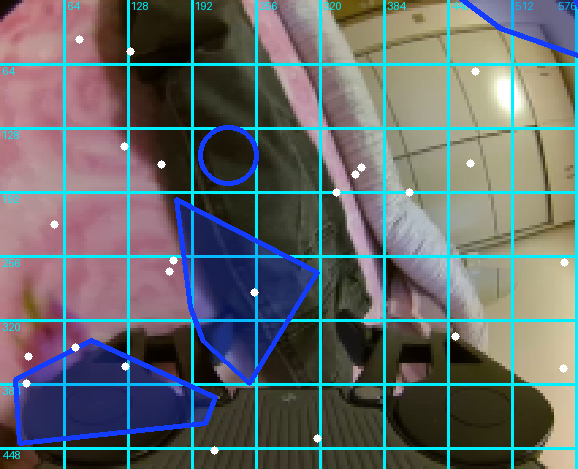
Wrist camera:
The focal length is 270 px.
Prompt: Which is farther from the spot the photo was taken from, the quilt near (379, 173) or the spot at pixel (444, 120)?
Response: The spot at pixel (444, 120).

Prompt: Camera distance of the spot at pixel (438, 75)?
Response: 133 centimeters.

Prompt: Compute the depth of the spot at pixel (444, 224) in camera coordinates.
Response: 176 centimeters.

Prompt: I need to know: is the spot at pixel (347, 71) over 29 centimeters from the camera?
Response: Yes.

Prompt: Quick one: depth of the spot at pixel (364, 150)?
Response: 54 centimeters.

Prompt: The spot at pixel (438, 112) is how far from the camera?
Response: 145 centimeters.

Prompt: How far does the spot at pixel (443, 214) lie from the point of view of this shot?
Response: 173 centimeters.

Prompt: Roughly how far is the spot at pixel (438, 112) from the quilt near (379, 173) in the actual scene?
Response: 142 centimeters.

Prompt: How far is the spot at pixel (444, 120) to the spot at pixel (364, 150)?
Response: 144 centimeters.

